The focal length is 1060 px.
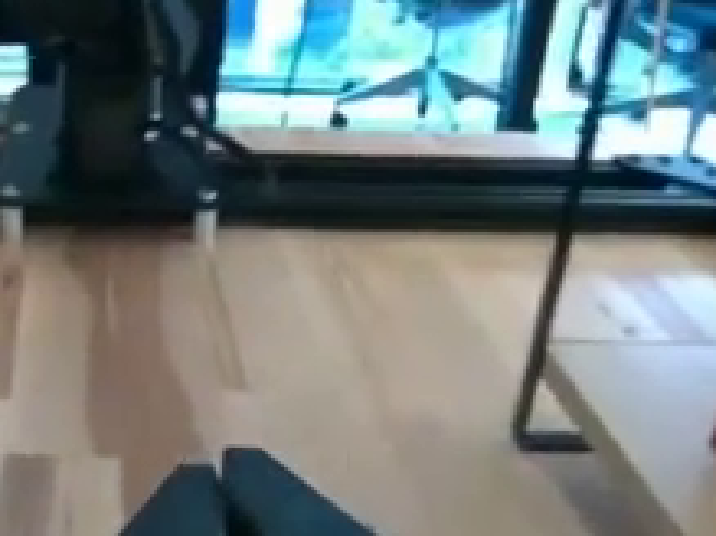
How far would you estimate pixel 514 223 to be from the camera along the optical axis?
65.8 centimetres

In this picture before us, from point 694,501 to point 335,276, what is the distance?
26.0cm

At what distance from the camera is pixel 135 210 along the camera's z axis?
1.915 feet

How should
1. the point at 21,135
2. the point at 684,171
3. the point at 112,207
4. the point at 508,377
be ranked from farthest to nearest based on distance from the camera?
1. the point at 684,171
2. the point at 21,135
3. the point at 112,207
4. the point at 508,377

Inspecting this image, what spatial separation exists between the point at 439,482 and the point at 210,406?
97 mm

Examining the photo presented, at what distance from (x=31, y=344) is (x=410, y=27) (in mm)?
3172

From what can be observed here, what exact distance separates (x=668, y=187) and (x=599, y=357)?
0.31 metres

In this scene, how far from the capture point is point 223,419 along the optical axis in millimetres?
433

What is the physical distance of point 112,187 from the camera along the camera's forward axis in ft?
1.92

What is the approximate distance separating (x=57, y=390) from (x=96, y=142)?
19.5 centimetres

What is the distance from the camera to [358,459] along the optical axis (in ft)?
1.38

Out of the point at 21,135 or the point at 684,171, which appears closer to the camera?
the point at 21,135

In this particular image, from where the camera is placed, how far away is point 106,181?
0.59 metres

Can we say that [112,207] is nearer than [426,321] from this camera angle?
No

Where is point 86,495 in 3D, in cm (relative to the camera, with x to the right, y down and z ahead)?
(-9.9, 8.3, 37.4)

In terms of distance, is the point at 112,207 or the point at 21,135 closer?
the point at 112,207

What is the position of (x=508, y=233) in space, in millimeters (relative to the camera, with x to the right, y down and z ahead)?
(83, -19, 653)

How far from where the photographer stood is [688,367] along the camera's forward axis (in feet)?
1.40

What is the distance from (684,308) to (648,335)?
4.3 cm

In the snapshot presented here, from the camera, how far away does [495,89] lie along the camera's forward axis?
3.43 meters

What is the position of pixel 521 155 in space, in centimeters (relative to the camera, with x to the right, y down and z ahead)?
(10.0, -7.2, 73.2)

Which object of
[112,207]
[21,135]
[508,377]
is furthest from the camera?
[21,135]

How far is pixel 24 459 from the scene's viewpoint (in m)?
0.39
